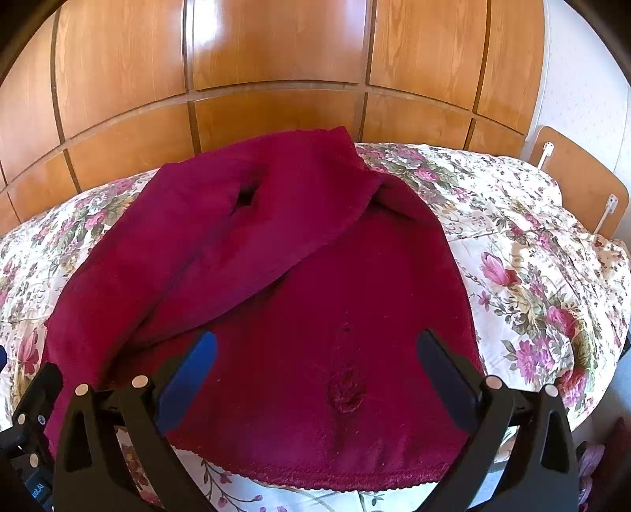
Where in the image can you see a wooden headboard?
[579,181]

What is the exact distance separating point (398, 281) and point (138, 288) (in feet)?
0.71

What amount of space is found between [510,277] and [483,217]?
0.14 metres

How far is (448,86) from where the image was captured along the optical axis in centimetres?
44.7

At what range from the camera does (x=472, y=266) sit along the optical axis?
9.25 inches

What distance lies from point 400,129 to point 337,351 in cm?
59.8

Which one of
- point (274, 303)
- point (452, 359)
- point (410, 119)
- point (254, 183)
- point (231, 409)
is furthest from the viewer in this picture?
point (410, 119)

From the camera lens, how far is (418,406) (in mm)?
122

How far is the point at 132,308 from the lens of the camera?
0.14 m

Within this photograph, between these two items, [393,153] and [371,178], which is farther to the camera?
[393,153]

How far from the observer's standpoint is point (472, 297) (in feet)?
0.66

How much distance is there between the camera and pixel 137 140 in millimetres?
390

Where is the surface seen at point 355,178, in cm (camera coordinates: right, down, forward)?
(4.9, -10.2, 27.3)

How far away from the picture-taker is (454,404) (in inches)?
2.67

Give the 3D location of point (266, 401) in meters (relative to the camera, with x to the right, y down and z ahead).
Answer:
(-0.028, 0.079, 0.122)

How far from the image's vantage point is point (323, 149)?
32.2 centimetres

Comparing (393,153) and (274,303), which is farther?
(393,153)

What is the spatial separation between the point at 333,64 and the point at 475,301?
52.0 cm
